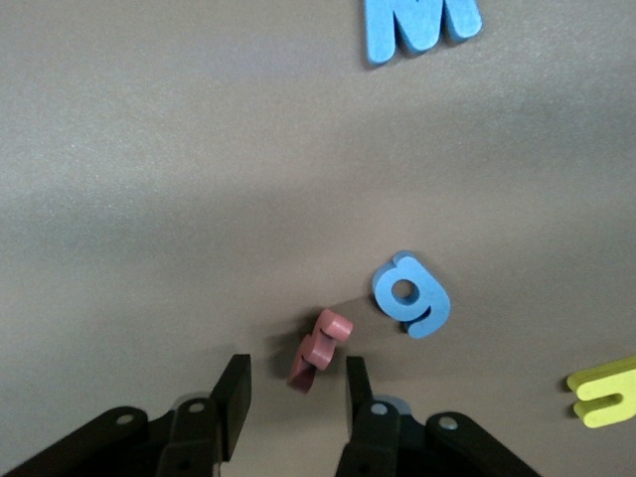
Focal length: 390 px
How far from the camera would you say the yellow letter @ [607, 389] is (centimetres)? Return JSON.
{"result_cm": 15.9}

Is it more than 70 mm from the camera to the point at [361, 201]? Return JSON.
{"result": true}

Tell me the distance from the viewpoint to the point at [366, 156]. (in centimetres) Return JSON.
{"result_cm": 14.6}

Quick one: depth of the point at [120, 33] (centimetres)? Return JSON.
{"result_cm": 13.9}

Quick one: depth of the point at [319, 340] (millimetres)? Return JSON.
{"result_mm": 152}

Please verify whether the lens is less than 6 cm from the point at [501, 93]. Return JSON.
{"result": false}

